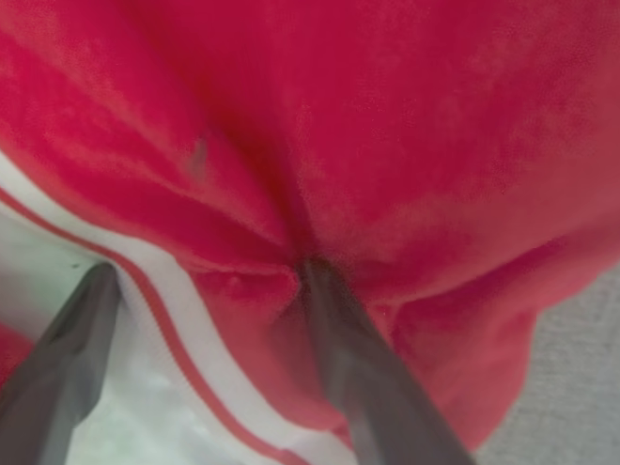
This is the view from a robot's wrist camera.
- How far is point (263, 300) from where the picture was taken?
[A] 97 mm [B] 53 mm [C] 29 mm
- [A] 97 mm
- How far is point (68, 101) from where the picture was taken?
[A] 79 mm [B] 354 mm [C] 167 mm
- [A] 79 mm
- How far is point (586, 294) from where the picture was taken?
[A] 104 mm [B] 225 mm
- [A] 104 mm
